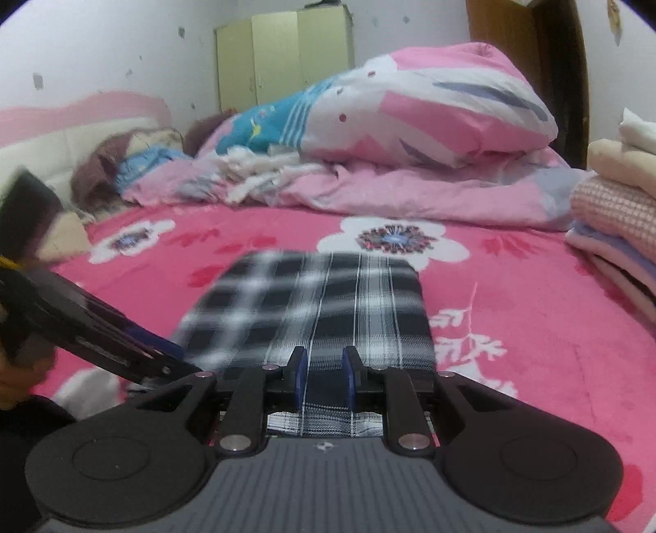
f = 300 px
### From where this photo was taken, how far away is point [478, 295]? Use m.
0.307 m

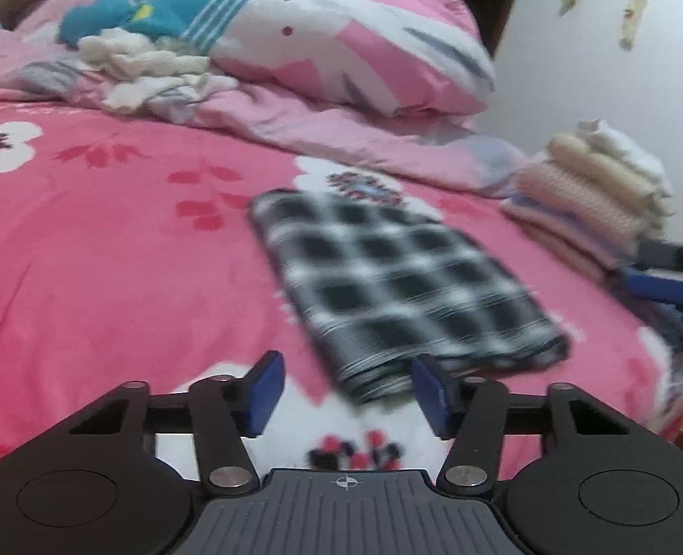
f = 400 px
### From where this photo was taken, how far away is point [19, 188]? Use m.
0.301 m

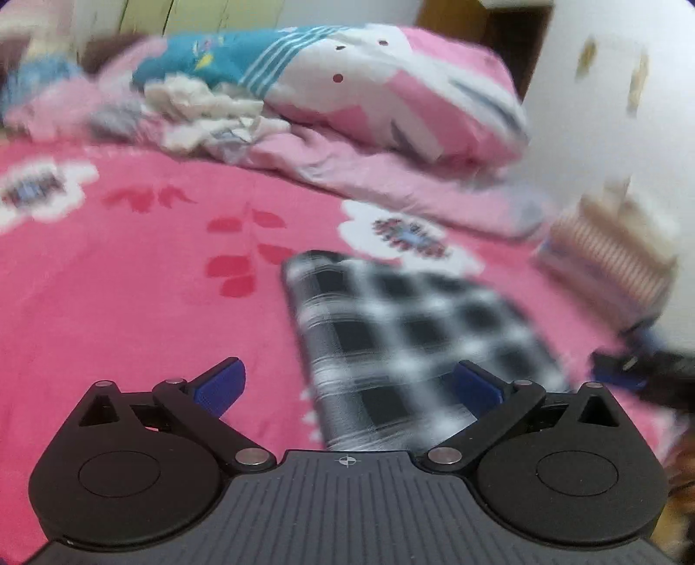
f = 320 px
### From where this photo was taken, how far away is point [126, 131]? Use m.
0.491 m

